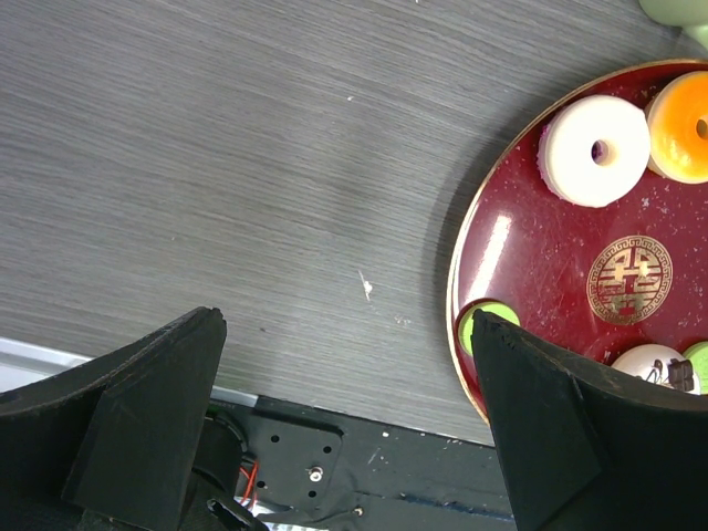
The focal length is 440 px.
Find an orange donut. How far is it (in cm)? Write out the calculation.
Location: (677, 115)
Opposite edges: (677, 79), (677, 180)
Size in the image = 180 - 79 = 101 px
Real size ~ 6.3 cm
Depth = focal length * real size / size in the image = 440 * 6.3 / 101 = 27.4 cm
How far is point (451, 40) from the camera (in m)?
0.276
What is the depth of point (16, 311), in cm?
28.4
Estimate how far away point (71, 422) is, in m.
0.069
